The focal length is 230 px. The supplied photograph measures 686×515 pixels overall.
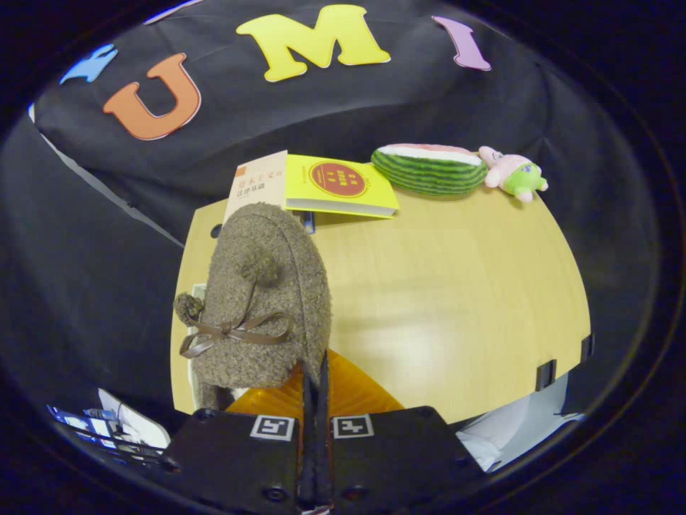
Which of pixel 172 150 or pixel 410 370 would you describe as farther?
pixel 172 150

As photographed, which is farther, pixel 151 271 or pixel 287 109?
pixel 151 271

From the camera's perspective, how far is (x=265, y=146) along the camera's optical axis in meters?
0.605

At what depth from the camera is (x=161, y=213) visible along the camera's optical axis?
71.6cm

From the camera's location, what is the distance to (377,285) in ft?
1.571

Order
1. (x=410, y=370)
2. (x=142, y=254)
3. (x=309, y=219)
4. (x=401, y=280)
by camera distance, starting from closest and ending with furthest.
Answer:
(x=410, y=370)
(x=401, y=280)
(x=309, y=219)
(x=142, y=254)

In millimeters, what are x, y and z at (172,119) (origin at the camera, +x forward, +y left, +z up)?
(405, 479, 483)

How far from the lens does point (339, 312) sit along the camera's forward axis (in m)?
0.459

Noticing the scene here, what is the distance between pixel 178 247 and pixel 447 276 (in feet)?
3.524

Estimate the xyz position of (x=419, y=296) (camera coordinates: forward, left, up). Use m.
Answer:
(0.452, -0.159, -0.091)

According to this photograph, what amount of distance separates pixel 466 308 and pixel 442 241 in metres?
0.189

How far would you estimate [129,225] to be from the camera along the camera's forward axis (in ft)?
1.964

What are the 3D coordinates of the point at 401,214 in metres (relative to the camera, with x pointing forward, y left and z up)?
(0.573, -0.152, 0.127)

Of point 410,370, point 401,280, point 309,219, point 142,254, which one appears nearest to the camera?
point 410,370

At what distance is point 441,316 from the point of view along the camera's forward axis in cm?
42.2

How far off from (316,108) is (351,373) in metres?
0.700

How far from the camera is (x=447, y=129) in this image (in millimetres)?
624

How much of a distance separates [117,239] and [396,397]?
1032 millimetres

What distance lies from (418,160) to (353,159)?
0.305m

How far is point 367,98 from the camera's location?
1.669 ft

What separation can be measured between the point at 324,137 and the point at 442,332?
2.224 feet

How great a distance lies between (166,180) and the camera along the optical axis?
1.951 feet
